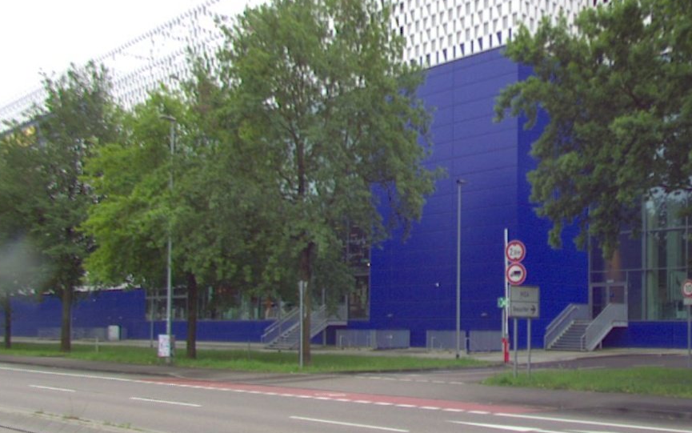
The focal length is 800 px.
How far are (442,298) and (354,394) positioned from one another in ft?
87.6

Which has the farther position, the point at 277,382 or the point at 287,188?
the point at 287,188

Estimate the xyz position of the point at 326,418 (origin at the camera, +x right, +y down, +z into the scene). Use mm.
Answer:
(-331, 3424, 13849)

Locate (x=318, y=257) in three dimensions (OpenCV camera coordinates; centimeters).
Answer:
(-99, 156, 3180)

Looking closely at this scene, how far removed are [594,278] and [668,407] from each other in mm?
34214

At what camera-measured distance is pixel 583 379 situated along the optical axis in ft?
66.8

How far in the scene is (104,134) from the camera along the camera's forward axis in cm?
5454

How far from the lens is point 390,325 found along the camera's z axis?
5055 cm

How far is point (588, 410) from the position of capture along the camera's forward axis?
15607 mm

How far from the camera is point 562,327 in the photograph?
1788 inches

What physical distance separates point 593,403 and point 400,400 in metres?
4.78

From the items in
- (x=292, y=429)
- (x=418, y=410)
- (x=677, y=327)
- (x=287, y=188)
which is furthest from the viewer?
(x=677, y=327)

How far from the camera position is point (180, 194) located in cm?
3653

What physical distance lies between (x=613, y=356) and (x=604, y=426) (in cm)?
2798

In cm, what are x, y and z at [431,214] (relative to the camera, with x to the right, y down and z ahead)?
(528, -10, 4861)

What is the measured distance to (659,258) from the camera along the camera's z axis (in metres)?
59.9

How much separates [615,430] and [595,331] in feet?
106

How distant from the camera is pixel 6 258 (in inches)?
2123

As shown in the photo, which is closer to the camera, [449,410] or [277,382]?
[449,410]

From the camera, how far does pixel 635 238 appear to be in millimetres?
23628

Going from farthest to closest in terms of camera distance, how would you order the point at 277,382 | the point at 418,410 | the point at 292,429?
the point at 277,382 → the point at 418,410 → the point at 292,429

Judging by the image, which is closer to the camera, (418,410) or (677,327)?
(418,410)

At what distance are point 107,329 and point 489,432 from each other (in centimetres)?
7036
